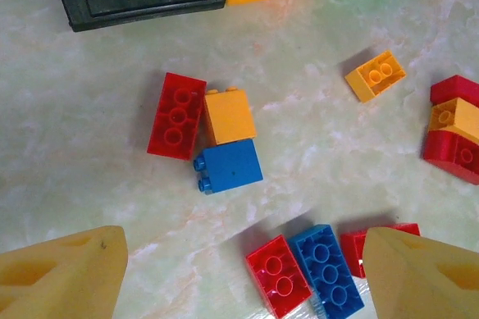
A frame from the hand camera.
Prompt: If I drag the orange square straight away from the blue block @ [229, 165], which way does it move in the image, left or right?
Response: Right

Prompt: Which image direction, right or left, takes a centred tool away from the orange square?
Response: Left

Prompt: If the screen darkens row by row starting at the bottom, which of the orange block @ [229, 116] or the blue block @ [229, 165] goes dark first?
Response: The blue block

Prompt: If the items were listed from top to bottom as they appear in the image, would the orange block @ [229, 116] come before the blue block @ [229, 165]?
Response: Yes

